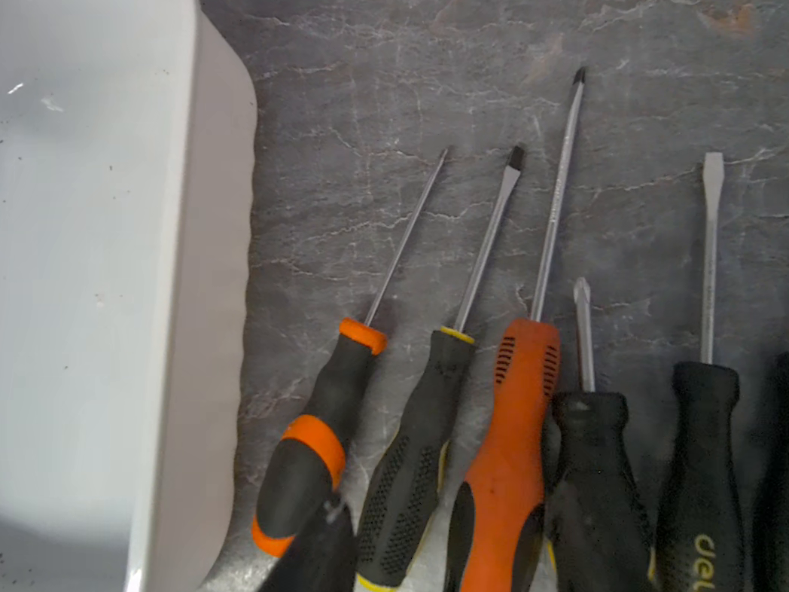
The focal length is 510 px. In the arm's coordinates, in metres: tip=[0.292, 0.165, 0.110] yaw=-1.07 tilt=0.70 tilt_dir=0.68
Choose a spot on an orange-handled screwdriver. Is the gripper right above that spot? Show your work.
Orange-handled screwdriver: at (510, 462)
Spot straight below the gripper: (485, 456)
Offset right in the picture ≈ 0.008 m
Offset up in the picture ≈ -0.001 m
Picture right, in the arm's axes = (cos(yaw), sin(yaw)) = (cos(-1.07), sin(-1.07)) = (0.480, -0.877)
Picture up, in the arm's axes = (-sin(yaw), cos(yaw)) = (0.877, 0.480)
Move = offset right × picture right + offset up × picture up = 0.008 × (0.480, -0.877) + (-0.001) × (0.877, 0.480) = (0.003, -0.007) m
Goal = tip + move = (0.292, 0.165) + (0.003, -0.007) = (0.295, 0.158) m
Length of the move = √(0.003² + (-0.007)²) = 0.008 m
Lined up (within 0.02 m)? 0.008 < 0.02, so yes
